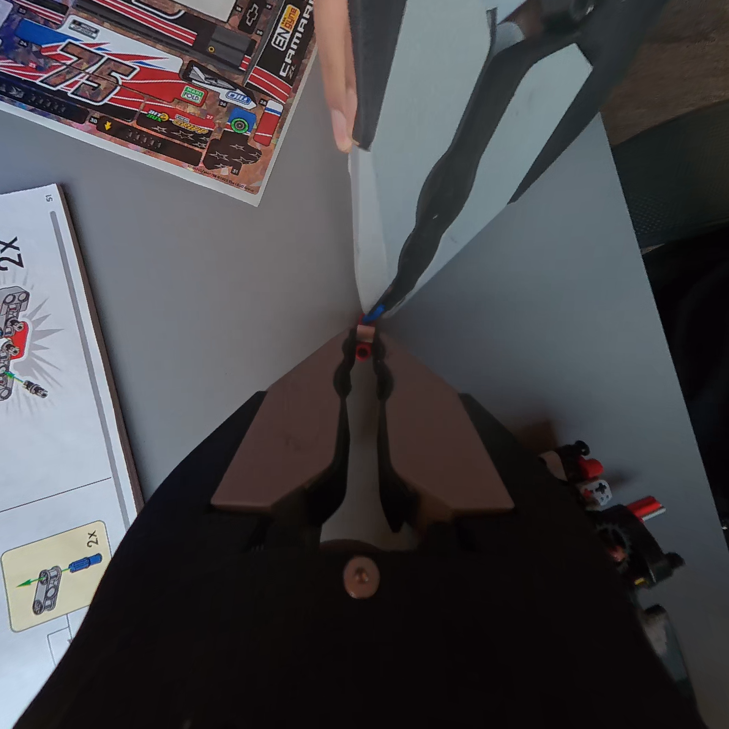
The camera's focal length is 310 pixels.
Relative to the camera, is the spot at 619,162 farther off than the spot at 400,393? -> yes
Relative to the camera, is the spot at 320,568 farther off than the spot at 511,171? -> no
Relative to the camera, is the spot at 37,182 farther off than the spot at 521,52? -> yes
If I'm looking through this camera, how far away is the spot at 436,358? Tell me briefly. -> Estimated at 6.3 inches.
Measure how far the spot at 37,182 and the spot at 436,358 are from each other. Tell me briefly. -> Approximately 8.0 inches.
What is the direct line distance between the spot at 320,568 and the spot at 619,162? Tell me briefly. -> 12.5 inches
